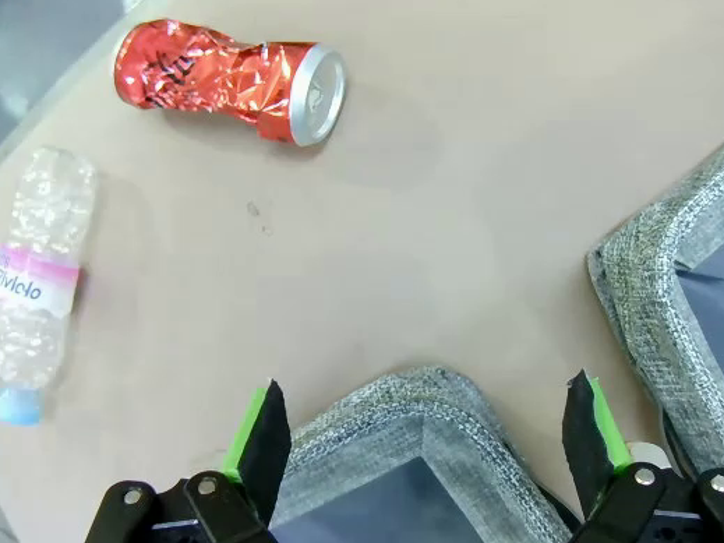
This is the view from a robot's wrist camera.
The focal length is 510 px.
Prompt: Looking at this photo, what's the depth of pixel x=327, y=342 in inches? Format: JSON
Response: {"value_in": 9.8}

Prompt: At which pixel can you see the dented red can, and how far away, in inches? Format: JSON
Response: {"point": [230, 64], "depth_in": 8.9}

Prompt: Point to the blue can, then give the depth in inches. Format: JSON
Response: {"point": null, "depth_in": null}

